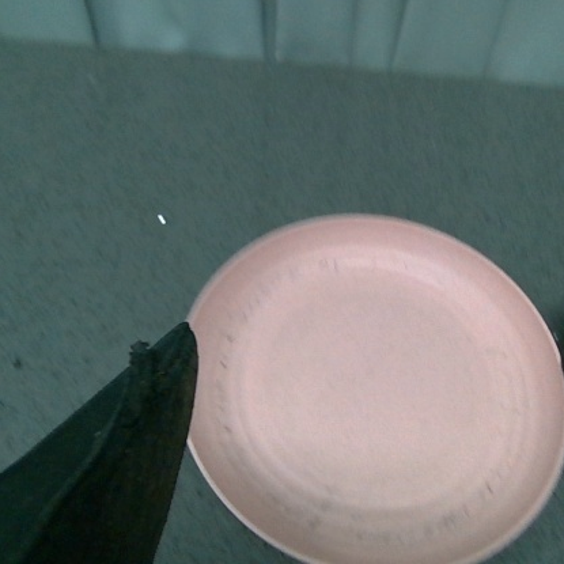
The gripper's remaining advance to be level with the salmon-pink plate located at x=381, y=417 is 148 mm.
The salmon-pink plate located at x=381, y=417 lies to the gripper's right.
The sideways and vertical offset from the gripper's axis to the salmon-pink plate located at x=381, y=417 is 24 mm right and 181 mm down.
